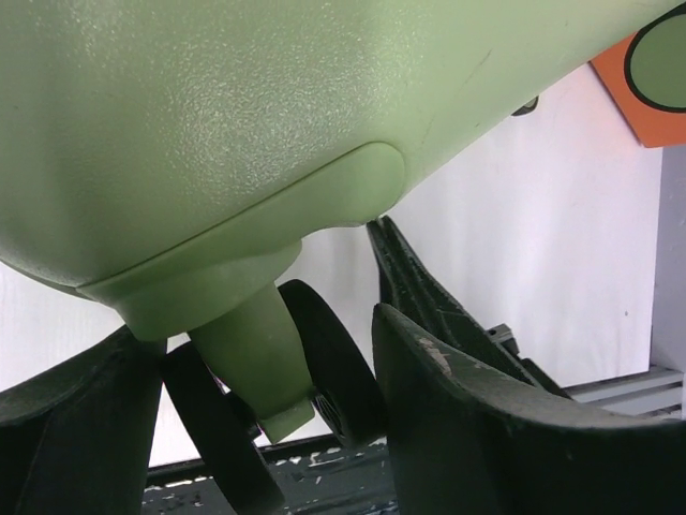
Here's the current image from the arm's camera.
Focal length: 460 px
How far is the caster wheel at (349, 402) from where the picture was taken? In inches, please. About 4.3 inches.
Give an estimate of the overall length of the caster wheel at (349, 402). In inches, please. About 1.7 inches.
